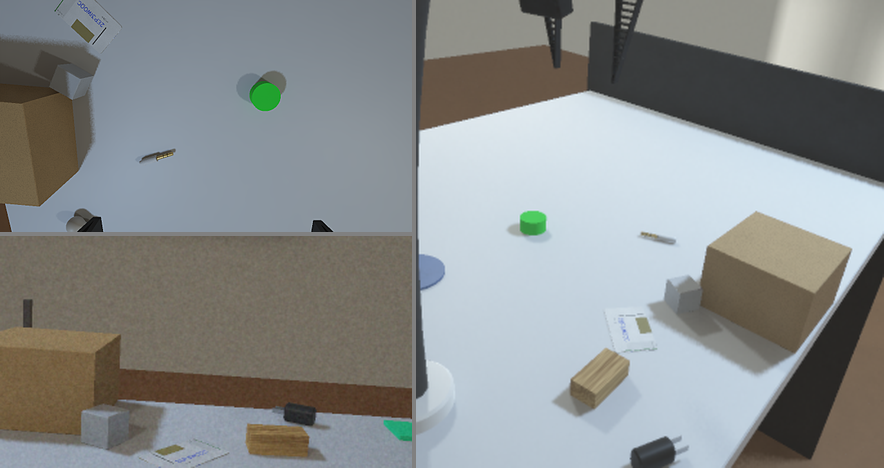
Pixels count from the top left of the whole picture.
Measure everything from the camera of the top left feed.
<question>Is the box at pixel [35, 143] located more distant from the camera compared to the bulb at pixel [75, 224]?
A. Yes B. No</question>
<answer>B.</answer>
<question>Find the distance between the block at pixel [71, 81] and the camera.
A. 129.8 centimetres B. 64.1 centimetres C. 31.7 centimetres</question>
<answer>C.</answer>
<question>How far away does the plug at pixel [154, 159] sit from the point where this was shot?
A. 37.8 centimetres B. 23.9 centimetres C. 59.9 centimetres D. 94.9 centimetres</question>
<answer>A.</answer>
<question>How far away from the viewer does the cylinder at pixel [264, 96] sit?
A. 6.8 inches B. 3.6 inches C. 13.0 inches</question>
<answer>C.</answer>
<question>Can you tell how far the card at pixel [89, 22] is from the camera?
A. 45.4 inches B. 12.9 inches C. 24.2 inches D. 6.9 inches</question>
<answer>B.</answer>
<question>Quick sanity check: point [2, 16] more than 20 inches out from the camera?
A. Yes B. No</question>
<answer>B.</answer>
